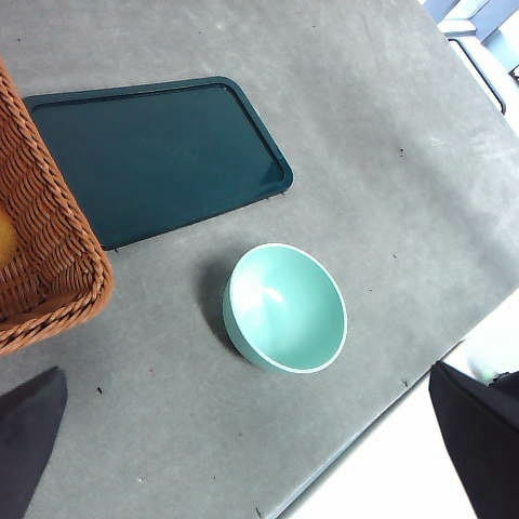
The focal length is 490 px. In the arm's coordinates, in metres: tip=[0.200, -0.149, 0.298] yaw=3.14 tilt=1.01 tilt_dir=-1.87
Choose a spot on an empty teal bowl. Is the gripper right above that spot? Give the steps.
Empty teal bowl: pixel (285, 308)
Going straight down, the gripper lands at: (80, 511)
Gap right in the image ≈ 0.161 m
Gap up in the image ≈ 0.185 m
Image right, in the arm's axes = (cos(yaw), sin(yaw)) = (cos(3.14), sin(3.14)) = (-1.000, 0.002)
Image up, in the arm's axes = (-sin(yaw), cos(yaw)) = (-0.002, -1.000)
Move = gap right * image right + gap up * image up = 0.161 * (-1.000, 0.002) + 0.185 * (-0.002, -1.000) = (-0.161, -0.185) m
Target = tip + move = (0.200, -0.149) + (-0.161, -0.185) = (0.039, -0.334) m
Length of the move = sqrt((-0.161)^2 + (-0.185)^2) = 0.245 m
Lined up (within 0.02 m)? 0.245 >= 0.02, so no
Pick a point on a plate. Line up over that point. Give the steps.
Plate: pixel (150, 151)
Going straight down, the gripper lands at: (80, 511)
Gap right in the image ≈ 0.005 m
Gap up in the image ≈ 0.321 m
Image right, in the arm's axes = (cos(yaw), sin(yaw)) = (cos(3.14), sin(3.14)) = (-1.000, 0.002)
Image up, in the arm's axes = (-sin(yaw), cos(yaw)) = (-0.002, -1.000)
Move = gap right * image right + gap up * image up = 0.005 * (-1.000, 0.002) + 0.321 * (-0.002, -1.000) = (-0.006, -0.321) m
Target = tip + move = (0.200, -0.149) + (-0.006, -0.321) = (0.194, -0.470) m
Length of the move = sqrt((-0.006)^2 + (-0.321)^2) = 0.321 m
Already lined up (within 0.02 m)? 0.321 >= 0.02, so no
